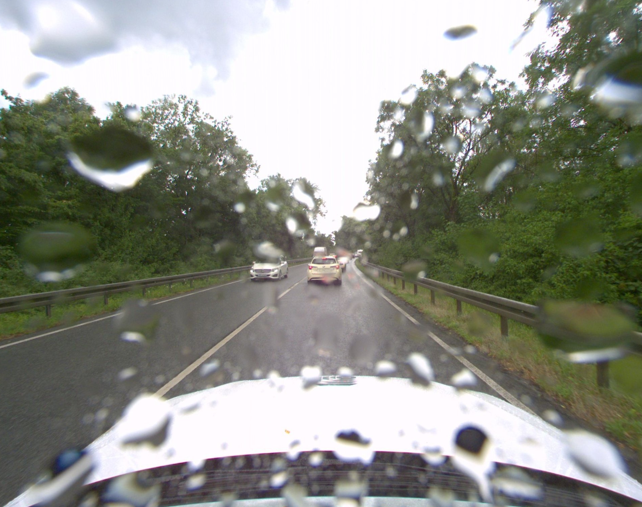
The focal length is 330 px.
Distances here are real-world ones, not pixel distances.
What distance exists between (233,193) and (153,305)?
60.8 feet

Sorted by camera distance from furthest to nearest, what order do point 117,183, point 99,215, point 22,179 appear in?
point 117,183
point 99,215
point 22,179

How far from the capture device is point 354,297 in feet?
37.7

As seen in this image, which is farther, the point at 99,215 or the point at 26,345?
the point at 99,215

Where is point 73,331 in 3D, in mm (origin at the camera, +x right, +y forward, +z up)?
(-5123, 6813, -1597)

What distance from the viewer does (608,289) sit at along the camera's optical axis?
6759 millimetres

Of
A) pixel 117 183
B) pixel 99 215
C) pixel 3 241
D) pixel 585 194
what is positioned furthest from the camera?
pixel 117 183

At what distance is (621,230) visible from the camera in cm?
669

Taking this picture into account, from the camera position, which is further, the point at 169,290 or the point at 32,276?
the point at 169,290

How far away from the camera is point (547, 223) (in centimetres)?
796

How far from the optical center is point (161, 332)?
652 centimetres

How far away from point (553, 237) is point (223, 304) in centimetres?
891

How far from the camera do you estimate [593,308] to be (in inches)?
248

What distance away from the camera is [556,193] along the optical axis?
9.81 m

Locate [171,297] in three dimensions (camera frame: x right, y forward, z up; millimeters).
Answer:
(-5521, 12104, -1616)

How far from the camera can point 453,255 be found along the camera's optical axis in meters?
14.9

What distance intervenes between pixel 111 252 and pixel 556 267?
16.8 m

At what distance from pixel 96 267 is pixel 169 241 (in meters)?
8.18

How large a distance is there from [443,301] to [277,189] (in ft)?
233

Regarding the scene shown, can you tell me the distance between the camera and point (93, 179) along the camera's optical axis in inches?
664

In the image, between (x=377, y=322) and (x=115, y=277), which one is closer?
(x=377, y=322)

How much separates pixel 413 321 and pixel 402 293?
14.4 ft

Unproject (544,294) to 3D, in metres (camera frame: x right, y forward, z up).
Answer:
(4.40, 6.37, -0.80)
